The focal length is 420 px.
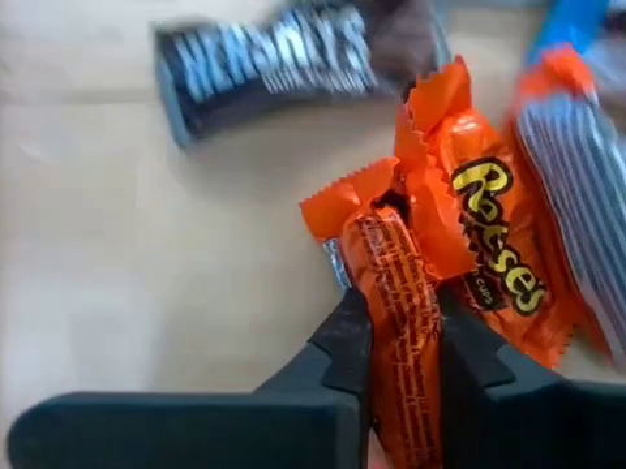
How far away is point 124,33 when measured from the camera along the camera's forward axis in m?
0.12

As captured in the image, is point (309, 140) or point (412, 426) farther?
point (309, 140)

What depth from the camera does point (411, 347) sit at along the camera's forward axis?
0.261ft

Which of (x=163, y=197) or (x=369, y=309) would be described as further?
(x=163, y=197)

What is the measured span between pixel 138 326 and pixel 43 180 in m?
0.05

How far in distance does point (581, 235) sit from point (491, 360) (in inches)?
1.43

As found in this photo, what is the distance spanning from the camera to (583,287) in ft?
0.27

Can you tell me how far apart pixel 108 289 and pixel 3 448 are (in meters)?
0.05

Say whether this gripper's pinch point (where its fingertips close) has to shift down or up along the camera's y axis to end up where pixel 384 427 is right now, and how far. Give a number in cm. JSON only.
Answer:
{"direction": "down", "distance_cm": 1.7}

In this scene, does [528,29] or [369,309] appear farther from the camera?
[528,29]

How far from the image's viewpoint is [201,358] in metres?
0.12

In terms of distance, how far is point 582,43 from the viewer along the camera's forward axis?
101mm

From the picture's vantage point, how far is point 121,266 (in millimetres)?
118

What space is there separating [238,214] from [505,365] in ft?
0.25

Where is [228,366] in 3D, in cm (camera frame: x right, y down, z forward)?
(-2.2, 3.5, 11.4)

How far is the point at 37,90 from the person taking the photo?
12.2 cm

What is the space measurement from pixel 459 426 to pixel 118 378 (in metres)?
0.09

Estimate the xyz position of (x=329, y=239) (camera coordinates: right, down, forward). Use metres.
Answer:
(0.004, 0.001, 0.096)

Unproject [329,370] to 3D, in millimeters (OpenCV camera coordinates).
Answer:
(3, 21, 65)

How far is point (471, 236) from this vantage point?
8.5 cm

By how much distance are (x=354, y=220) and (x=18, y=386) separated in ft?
0.33

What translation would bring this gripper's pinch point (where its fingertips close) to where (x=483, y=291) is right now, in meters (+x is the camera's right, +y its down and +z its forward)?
(0.015, -0.008, -0.020)

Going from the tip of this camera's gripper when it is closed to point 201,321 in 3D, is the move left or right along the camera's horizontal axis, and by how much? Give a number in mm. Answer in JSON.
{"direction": "left", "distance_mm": 51}

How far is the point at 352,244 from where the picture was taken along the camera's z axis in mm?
89

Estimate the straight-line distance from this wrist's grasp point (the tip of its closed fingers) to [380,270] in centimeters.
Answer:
2.8
